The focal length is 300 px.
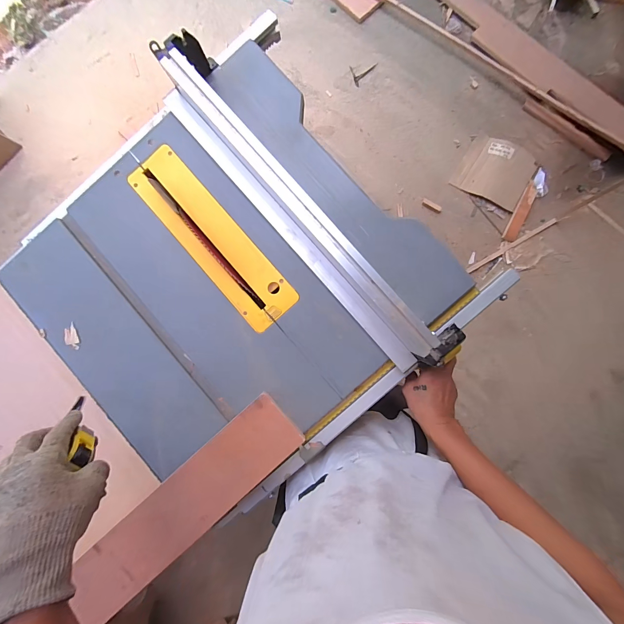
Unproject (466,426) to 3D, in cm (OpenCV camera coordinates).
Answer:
(59.2, 43.9, 114.2)

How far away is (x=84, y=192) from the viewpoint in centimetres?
51.5

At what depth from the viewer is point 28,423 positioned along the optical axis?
0.540 metres

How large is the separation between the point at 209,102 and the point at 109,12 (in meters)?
1.436

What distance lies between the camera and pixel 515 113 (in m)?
1.140

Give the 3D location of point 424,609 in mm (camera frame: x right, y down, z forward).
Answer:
(73, 194, 194)

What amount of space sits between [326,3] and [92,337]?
1.521m

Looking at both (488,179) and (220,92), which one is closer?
(220,92)

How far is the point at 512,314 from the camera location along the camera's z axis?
3.828 ft

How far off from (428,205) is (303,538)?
1.233 m

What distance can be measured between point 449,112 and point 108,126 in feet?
4.590

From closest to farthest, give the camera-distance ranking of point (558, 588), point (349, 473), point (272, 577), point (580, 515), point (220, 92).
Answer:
point (558, 588)
point (272, 577)
point (349, 473)
point (220, 92)
point (580, 515)

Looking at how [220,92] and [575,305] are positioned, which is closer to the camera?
[220,92]

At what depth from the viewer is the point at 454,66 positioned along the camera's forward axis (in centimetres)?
116.2

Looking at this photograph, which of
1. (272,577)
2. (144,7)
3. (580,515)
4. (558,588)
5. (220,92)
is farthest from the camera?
(144,7)

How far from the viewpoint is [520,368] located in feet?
3.778

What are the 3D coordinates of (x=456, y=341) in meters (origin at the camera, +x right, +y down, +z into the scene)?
(0.194, 0.039, 0.399)

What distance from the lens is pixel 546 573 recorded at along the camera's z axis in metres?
0.222

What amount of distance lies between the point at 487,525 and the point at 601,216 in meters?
1.302

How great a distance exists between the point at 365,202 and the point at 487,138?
104.8 cm

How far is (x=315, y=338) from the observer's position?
1.609 ft

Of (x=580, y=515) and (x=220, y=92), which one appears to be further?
(x=580, y=515)

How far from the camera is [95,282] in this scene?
520 mm
